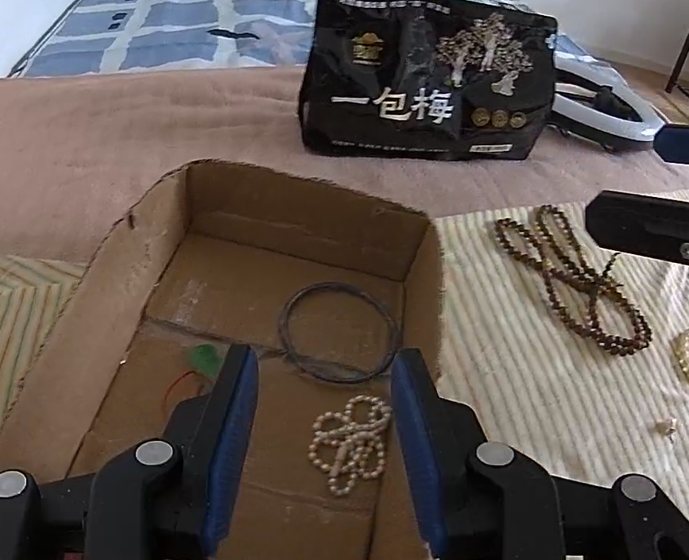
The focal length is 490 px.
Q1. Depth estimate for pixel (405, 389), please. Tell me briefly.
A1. It's about 100 mm away.

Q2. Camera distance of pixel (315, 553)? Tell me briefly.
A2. It's 207 mm away.

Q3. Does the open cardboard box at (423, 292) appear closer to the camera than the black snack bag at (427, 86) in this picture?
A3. Yes

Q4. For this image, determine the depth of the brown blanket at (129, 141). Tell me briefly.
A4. 399 mm.

